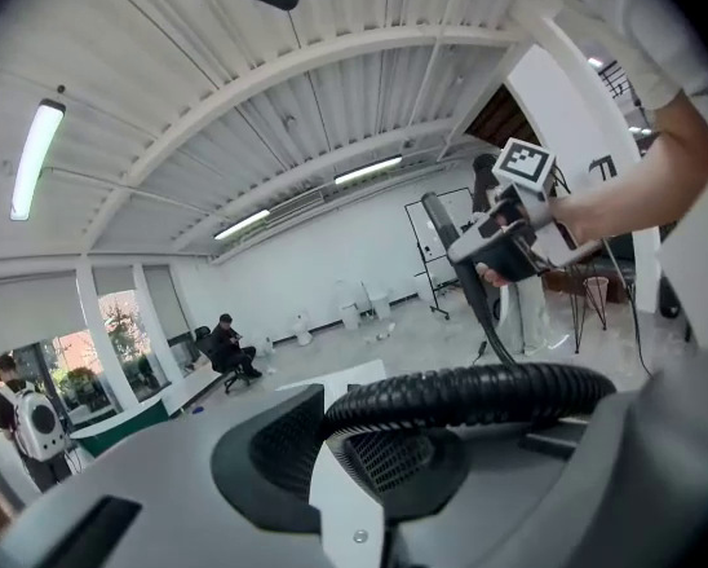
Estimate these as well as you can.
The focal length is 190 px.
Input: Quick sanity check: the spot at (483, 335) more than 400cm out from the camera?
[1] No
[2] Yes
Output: [1] No
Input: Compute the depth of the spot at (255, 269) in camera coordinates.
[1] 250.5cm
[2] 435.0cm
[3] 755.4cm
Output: [2] 435.0cm
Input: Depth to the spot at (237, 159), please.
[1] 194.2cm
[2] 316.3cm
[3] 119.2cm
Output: [1] 194.2cm
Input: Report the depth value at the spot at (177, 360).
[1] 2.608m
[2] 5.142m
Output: [1] 2.608m
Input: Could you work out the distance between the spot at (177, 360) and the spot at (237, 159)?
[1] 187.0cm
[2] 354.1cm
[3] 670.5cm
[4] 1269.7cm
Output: [2] 354.1cm
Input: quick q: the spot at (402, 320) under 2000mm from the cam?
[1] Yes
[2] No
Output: [2] No
